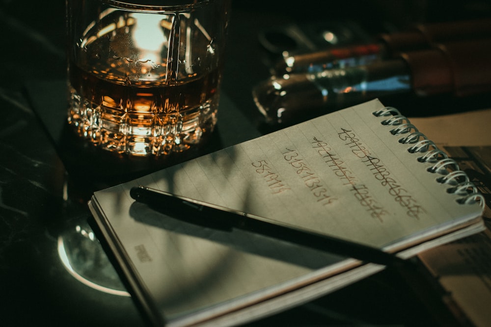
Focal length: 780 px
The camera's distance to the metal spiral binding comes out to 361 millimeters.
The black ballpoint pen sits 334 millimeters from the camera.
The amber liquid @ 140,92 lies at roughly 370 millimeters from the camera.
